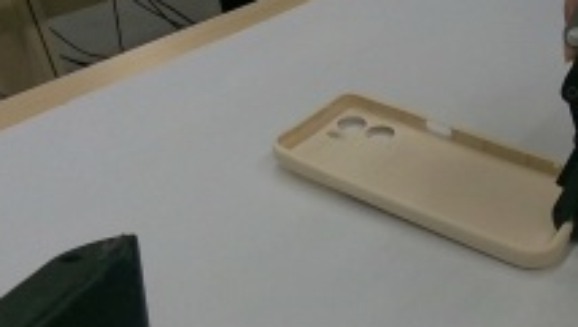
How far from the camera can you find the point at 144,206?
32.8cm

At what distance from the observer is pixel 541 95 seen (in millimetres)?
391

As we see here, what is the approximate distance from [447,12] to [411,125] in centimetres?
21.7

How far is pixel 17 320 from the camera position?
2.82 inches

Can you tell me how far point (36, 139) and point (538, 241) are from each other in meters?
0.319

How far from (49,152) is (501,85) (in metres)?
0.304

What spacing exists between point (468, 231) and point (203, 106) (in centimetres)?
22.2

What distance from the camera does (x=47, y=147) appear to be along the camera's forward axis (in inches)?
15.62

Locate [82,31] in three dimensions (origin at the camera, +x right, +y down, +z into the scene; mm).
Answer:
(-669, -429, 2078)

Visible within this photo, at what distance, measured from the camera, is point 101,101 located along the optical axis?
1.467 ft

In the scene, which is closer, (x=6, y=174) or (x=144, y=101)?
(x=6, y=174)

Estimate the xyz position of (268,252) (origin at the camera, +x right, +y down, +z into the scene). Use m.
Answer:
(-0.009, 0.043, 0.283)

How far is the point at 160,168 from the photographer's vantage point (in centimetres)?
35.9

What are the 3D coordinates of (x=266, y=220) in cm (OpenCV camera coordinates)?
(-1.1, 3.0, 30.6)

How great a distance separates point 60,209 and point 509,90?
0.294 metres

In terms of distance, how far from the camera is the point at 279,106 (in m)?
0.412

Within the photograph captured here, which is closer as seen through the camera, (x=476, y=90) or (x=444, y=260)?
(x=444, y=260)

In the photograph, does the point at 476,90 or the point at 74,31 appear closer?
the point at 476,90

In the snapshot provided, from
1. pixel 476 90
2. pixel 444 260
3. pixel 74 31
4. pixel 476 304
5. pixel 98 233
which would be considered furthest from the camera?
pixel 74 31

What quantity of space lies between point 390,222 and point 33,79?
175.4cm

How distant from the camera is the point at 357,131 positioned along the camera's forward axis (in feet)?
1.219

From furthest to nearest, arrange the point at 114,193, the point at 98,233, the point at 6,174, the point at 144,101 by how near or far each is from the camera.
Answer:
the point at 144,101
the point at 6,174
the point at 114,193
the point at 98,233

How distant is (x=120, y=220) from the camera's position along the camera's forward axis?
0.319 meters
